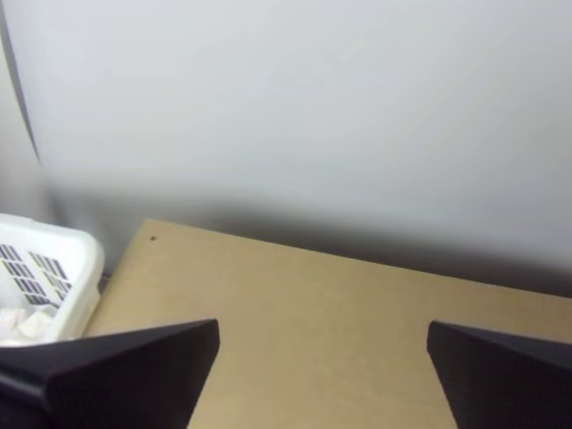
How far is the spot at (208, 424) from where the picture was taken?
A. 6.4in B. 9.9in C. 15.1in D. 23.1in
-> B
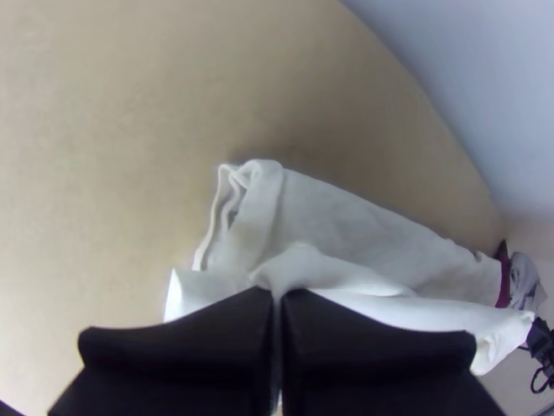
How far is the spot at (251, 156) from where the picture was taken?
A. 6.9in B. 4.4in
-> A
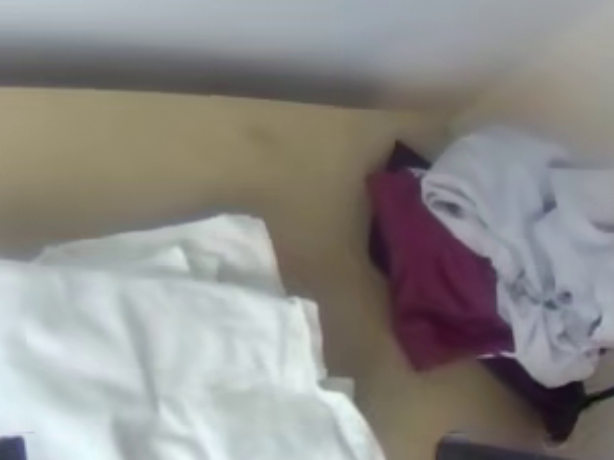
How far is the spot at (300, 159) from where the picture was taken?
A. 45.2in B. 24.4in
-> B
